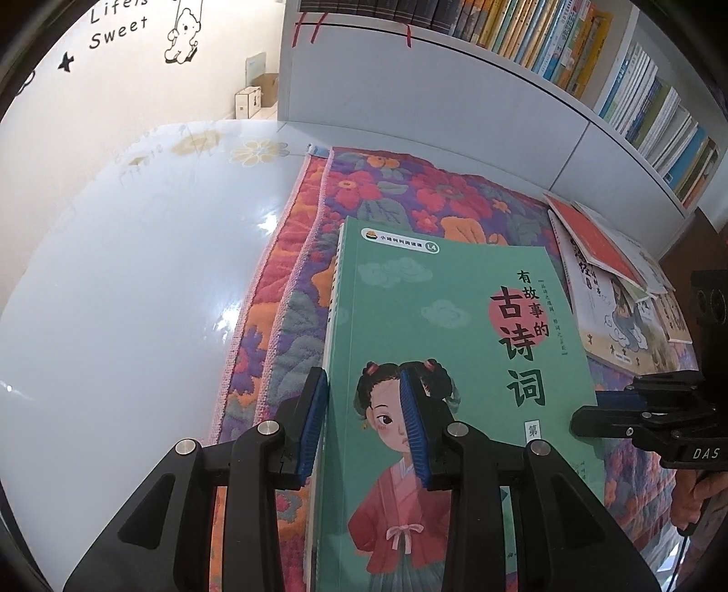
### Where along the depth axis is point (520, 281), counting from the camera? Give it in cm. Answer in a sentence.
Point (520, 281) lies at roughly 17.9 cm from the camera.

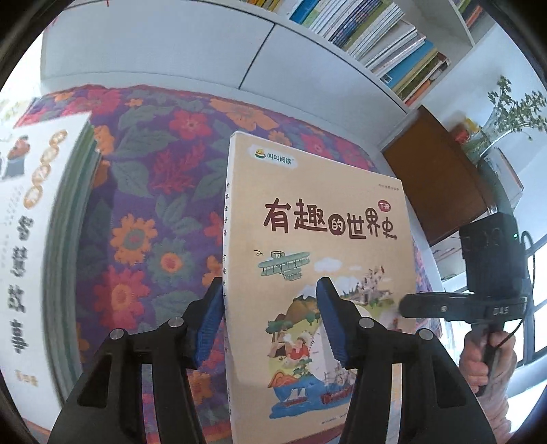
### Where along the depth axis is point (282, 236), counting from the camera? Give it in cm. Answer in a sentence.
Point (282, 236) lies at roughly 13.4 cm from the camera.

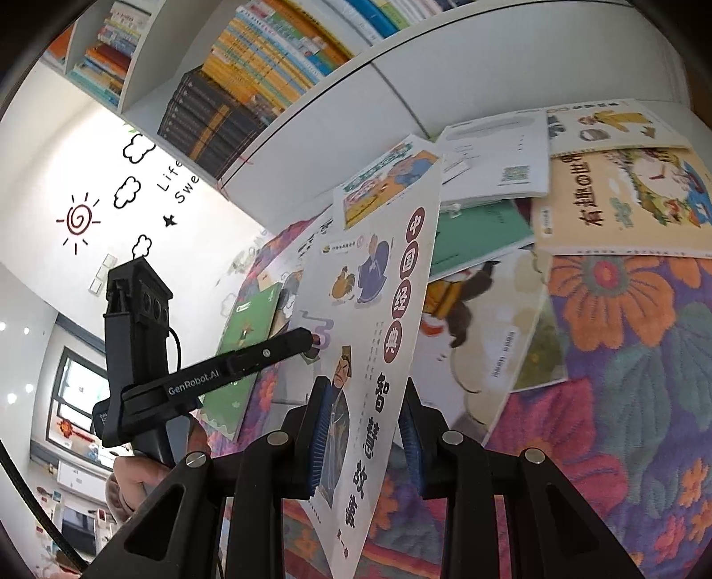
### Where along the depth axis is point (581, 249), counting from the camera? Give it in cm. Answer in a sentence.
Point (581, 249) lies at roughly 14.4 cm from the camera.

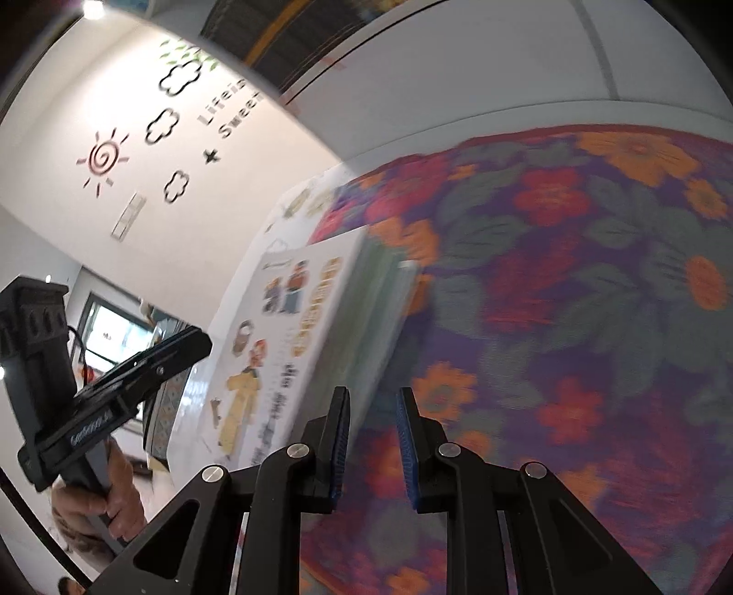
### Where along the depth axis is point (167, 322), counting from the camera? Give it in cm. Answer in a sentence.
Point (167, 322) lies at roughly 130.1 cm from the camera.

